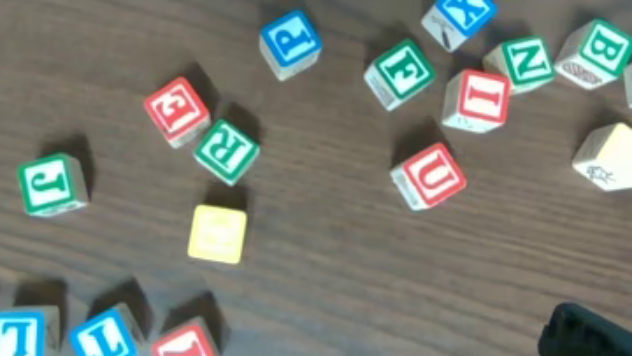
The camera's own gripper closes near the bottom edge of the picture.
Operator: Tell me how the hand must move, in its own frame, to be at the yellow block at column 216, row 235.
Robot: Left 2.4 cm; down 12.5 cm; forward 20.2 cm
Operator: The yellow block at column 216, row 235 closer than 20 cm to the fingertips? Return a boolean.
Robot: False
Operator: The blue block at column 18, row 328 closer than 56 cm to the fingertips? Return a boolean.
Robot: True
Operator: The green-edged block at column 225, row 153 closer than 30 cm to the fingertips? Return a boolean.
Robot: True
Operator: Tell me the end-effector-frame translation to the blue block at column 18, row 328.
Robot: Left 13.6 cm; down 16.6 cm; forward 16.9 cm
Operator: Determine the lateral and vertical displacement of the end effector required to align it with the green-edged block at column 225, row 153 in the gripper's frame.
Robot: Left 2.0 cm; down 8.6 cm
